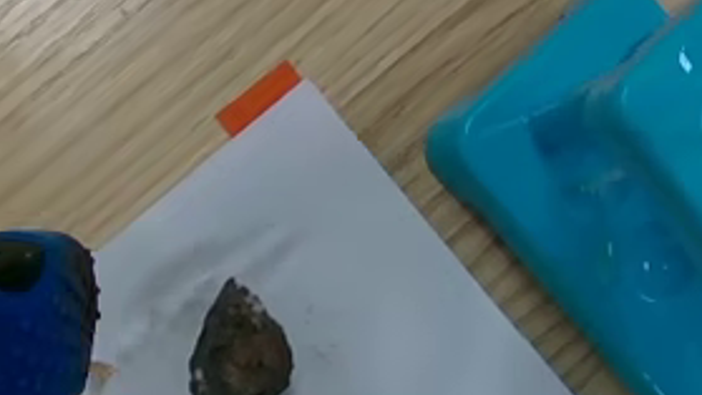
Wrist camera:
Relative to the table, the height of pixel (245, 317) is 0.02 m.
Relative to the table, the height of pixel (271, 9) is 0.00 m.
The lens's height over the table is 0.20 m.
